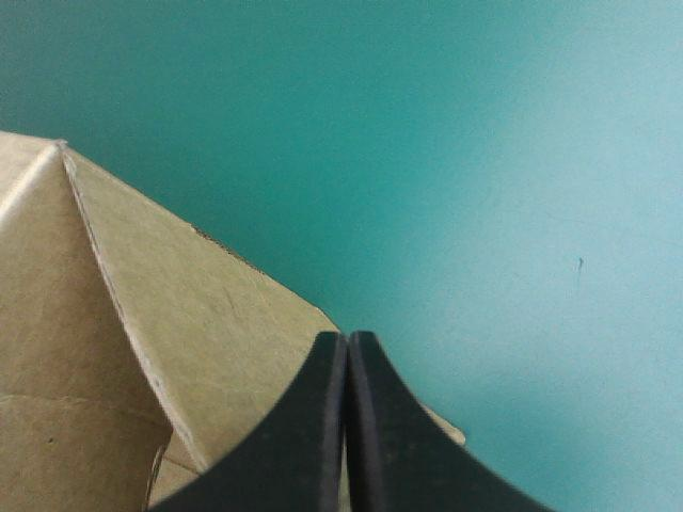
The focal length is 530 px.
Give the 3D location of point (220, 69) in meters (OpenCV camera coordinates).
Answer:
(-0.083, -0.111, 0.365)

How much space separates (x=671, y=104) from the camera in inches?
10.31

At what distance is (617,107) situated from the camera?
0.886ft

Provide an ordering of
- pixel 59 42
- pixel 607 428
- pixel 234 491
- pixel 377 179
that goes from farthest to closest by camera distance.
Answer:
1. pixel 59 42
2. pixel 377 179
3. pixel 607 428
4. pixel 234 491

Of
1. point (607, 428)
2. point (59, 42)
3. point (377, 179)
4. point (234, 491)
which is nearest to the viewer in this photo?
point (234, 491)

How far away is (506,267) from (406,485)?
21.6 cm

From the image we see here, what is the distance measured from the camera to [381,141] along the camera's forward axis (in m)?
0.310

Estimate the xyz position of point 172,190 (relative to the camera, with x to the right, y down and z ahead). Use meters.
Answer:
(-0.111, -0.027, 0.350)

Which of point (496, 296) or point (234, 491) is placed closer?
point (234, 491)

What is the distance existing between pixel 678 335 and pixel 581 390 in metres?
0.048

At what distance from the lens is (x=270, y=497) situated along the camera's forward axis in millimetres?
61

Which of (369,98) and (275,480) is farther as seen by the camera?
(369,98)

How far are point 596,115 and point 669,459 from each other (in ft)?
0.535

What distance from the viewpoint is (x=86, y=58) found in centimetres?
41.1

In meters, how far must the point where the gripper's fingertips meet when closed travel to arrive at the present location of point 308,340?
0.095

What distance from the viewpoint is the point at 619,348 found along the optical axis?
9.48 inches

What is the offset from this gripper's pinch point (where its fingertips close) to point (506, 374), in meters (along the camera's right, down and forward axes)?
(0.078, 0.037, 0.131)

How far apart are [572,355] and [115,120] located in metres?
0.333

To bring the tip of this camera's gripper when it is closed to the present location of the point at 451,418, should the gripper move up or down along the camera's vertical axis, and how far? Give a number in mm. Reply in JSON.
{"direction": "down", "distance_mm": 58}

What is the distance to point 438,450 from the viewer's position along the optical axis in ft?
0.243

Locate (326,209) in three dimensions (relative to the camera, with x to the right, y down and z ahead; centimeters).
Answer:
(-0.8, -1.3, 30.9)

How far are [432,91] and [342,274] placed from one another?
0.119 meters

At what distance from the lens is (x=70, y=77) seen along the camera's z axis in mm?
411

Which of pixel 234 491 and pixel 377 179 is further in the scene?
pixel 377 179

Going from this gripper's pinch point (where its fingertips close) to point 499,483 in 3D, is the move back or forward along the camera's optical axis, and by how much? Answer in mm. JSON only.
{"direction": "back", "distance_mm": 56}

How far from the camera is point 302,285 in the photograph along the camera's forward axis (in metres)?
0.301

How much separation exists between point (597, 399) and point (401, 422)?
19.4 centimetres
